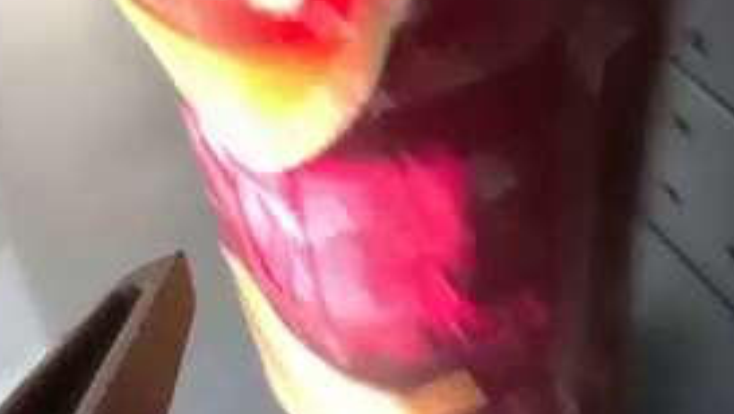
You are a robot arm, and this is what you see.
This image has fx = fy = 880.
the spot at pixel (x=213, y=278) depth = 0.261 metres.
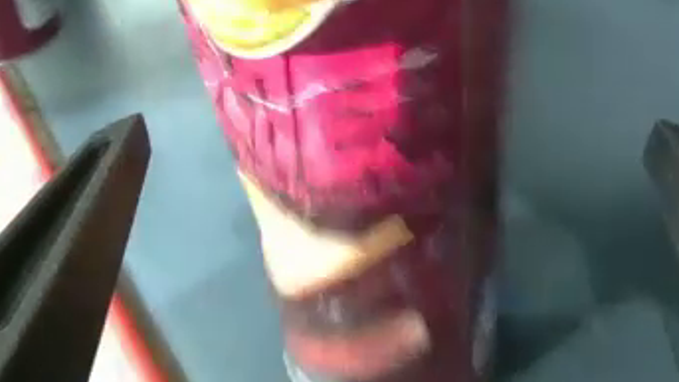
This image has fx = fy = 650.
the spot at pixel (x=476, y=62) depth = 0.108 metres.
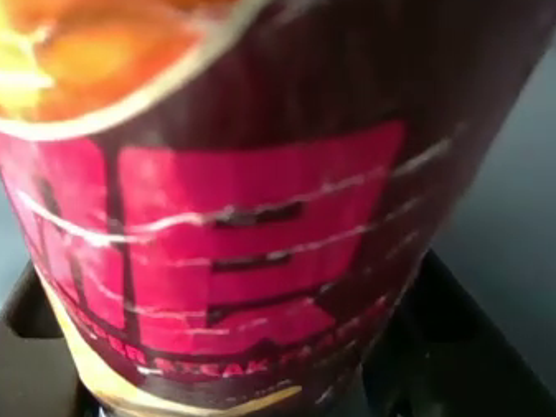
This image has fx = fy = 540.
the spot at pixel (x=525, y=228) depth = 0.206 metres.
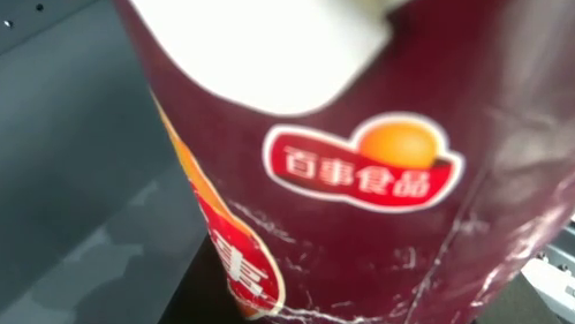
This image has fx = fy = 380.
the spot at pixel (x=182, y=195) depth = 0.249 metres.
